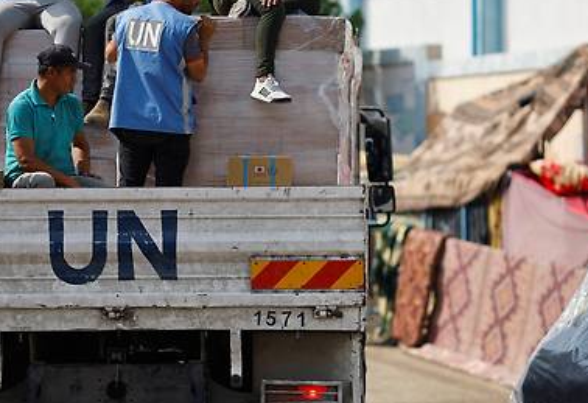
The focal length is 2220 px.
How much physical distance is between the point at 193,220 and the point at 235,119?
5.41 ft

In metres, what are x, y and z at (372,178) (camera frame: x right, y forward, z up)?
(0.49, 13.92, 0.15)

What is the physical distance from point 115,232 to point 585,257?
1290 cm

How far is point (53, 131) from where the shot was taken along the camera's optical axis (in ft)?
36.7

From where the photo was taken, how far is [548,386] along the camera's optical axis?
1311 centimetres

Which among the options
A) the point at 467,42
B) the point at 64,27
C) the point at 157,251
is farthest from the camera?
the point at 467,42

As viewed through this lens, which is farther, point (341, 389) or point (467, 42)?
point (467, 42)

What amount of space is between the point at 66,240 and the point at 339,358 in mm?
1409

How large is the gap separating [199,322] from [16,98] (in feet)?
5.82

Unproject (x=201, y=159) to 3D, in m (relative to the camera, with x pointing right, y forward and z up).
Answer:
(-0.49, 11.79, 0.22)

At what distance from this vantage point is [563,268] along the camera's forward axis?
21.1 metres

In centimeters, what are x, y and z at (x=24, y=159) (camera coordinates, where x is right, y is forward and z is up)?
(-135, 1103, 21)

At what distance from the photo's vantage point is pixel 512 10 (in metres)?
31.3

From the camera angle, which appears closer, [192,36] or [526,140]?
[192,36]

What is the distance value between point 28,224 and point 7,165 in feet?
3.26

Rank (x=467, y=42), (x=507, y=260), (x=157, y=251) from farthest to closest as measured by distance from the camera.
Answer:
(x=467, y=42) > (x=507, y=260) > (x=157, y=251)

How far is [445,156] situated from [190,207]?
1601 centimetres

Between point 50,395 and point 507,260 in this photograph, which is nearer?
point 50,395

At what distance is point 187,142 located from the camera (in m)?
11.4

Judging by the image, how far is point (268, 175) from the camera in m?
11.8

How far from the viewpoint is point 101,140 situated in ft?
39.5

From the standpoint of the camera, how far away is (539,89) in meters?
24.9

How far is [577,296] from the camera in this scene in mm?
13640
